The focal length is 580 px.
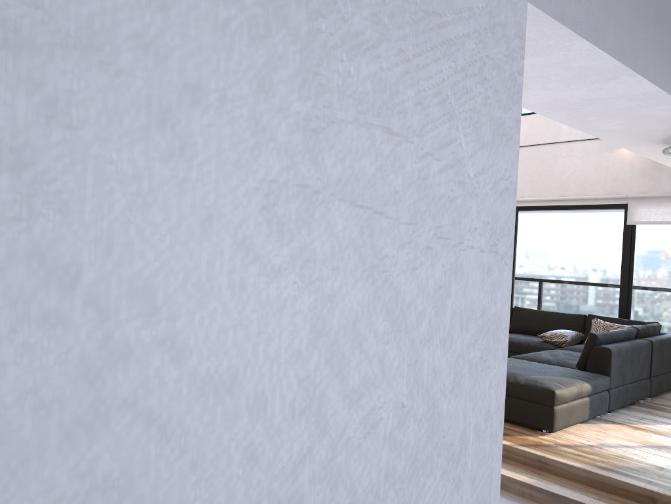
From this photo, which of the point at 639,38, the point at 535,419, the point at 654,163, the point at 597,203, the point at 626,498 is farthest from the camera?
the point at 597,203

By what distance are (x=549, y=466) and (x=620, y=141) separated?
7.00ft

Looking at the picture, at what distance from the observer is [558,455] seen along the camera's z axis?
12.8 ft

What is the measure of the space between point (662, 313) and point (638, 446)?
3.16 metres

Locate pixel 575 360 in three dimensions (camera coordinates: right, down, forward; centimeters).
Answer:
(228, 95, 553)

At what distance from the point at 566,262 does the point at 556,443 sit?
157 inches

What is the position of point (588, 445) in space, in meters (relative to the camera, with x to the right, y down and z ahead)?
(1.81, 1.32, 4.16)

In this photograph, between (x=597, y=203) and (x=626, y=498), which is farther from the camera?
(x=597, y=203)

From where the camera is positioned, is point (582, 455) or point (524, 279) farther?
point (524, 279)

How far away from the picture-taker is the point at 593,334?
16.8ft

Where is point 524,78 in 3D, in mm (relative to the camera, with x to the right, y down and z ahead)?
(788, -760, 2422)

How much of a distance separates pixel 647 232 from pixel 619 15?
18.1 feet

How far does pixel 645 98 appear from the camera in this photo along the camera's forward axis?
2616 millimetres

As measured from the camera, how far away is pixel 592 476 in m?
3.63

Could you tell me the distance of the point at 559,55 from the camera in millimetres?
2132

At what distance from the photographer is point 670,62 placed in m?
2.53

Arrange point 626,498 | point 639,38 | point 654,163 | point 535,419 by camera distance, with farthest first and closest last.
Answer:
1. point 654,163
2. point 535,419
3. point 626,498
4. point 639,38

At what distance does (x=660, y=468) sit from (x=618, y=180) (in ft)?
14.2

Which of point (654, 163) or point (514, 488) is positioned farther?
point (654, 163)

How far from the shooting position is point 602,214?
7328 mm

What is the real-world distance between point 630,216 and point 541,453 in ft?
13.7

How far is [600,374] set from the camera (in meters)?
5.05

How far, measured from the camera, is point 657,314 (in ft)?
22.4
